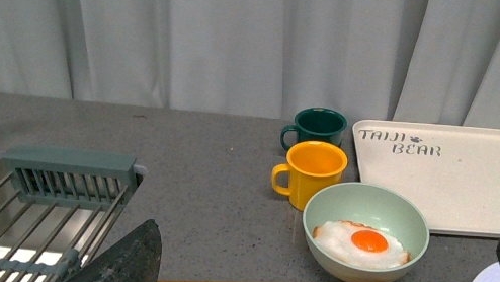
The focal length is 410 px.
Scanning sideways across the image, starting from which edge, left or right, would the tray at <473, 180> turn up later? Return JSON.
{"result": "left"}

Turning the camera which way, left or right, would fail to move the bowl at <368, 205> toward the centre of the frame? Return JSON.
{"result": "left"}

